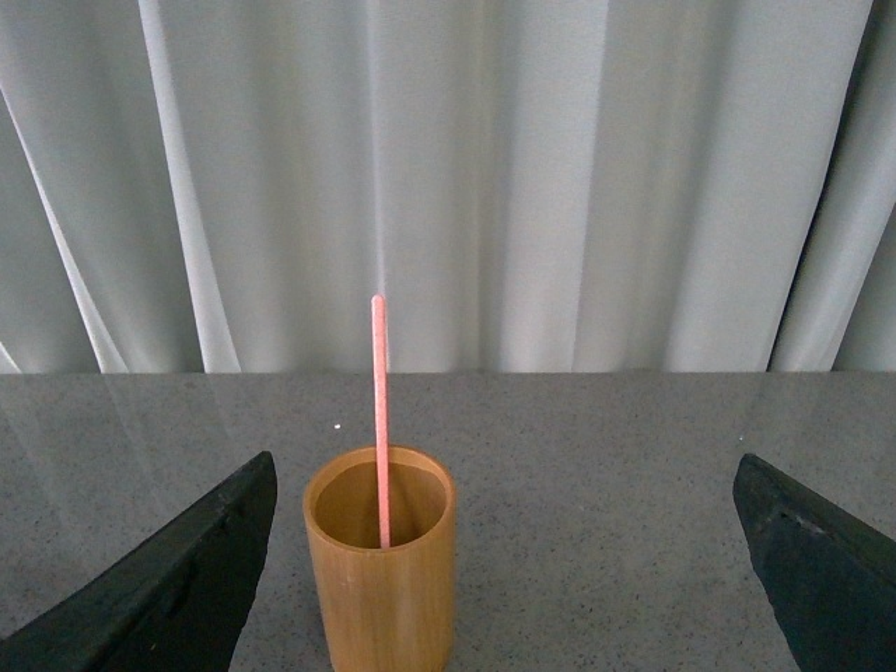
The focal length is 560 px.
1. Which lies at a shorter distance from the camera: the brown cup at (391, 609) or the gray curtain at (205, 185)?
The brown cup.
